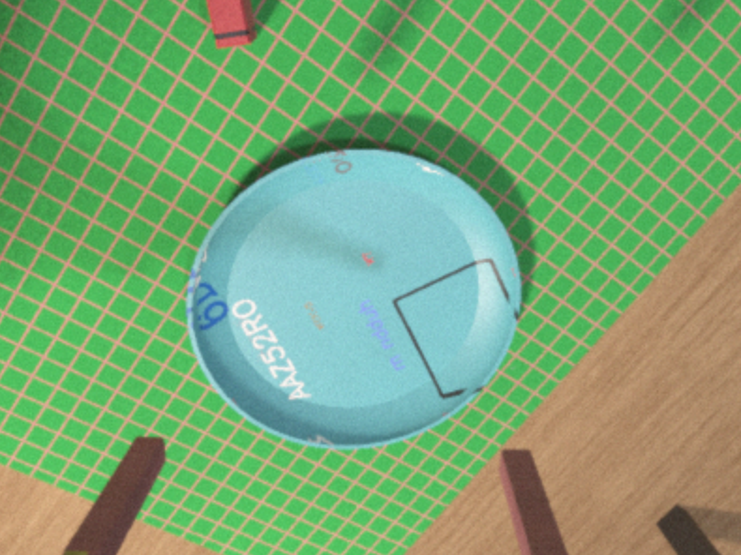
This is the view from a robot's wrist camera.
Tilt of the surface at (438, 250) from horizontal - 0°
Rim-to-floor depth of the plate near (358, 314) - 1.0cm
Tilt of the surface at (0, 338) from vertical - 90°
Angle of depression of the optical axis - 65°
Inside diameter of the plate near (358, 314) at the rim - 12.7cm
